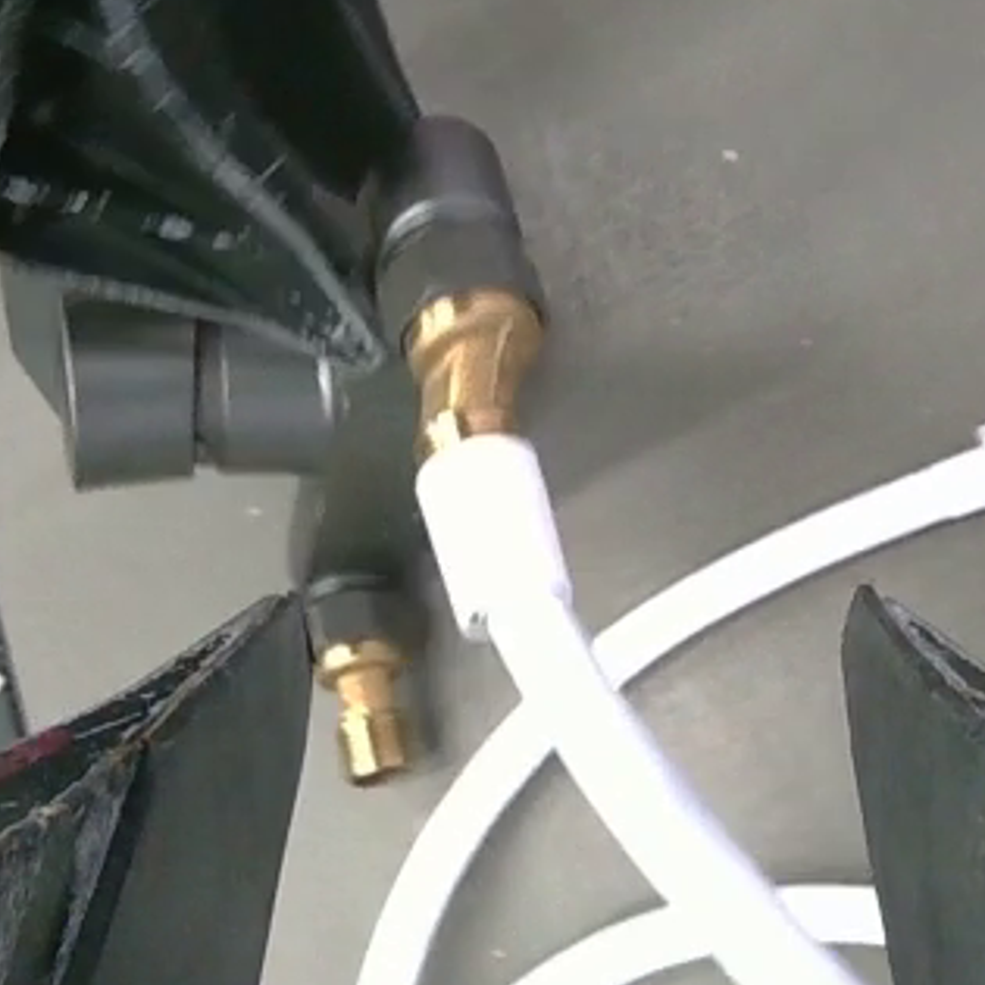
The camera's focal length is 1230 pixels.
For a two-finger grasp, how wide is the brass connector at (470, 342)? [m]
0.020 meters

Could you figure out which of the brass connector at (470, 342) and the white hose at (651, 942) is farther away?
The white hose sits farther back.

So how far is the brass connector at (470, 342) from the white hose at (651, 942)? [m]
About 0.179 meters, straight-line.

